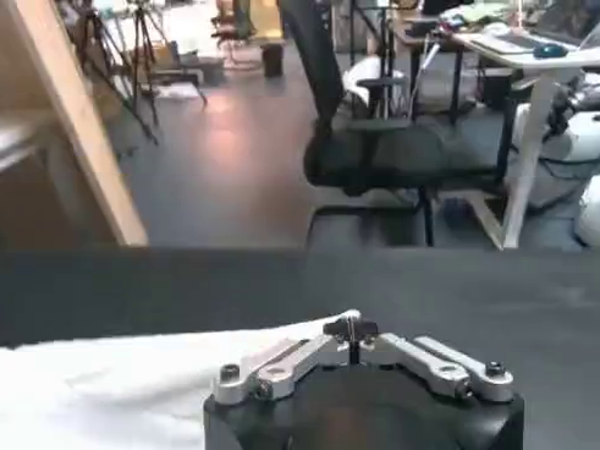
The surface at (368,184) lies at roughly 1484 mm from the camera.
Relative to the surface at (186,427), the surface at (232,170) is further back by 2480 mm.
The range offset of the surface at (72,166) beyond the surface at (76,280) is 660 mm.
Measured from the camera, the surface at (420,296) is 359 mm away.
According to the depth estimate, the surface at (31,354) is 338 mm from the camera.
